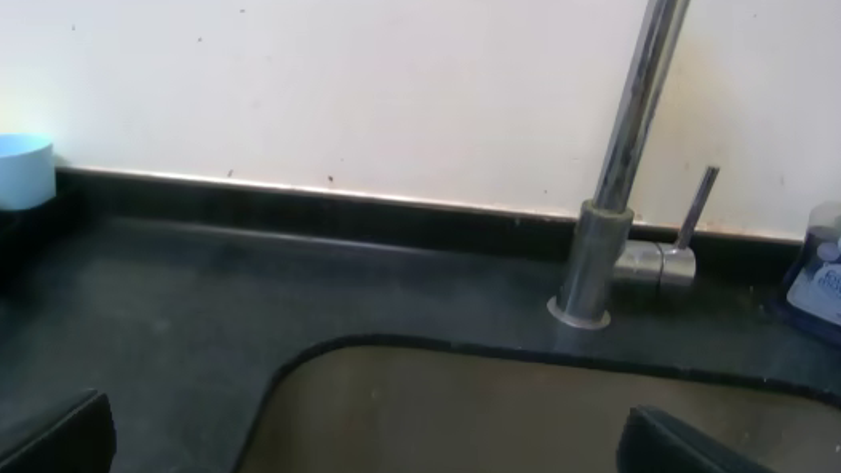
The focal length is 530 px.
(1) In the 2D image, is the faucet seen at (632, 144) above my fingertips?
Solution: Yes.
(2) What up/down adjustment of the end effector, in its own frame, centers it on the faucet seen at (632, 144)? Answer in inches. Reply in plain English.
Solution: The gripper should go 1.3in down.
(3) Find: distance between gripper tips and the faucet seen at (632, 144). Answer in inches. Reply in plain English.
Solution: Distance from the fingertips to the faucet seen at (632, 144): 12.8in.
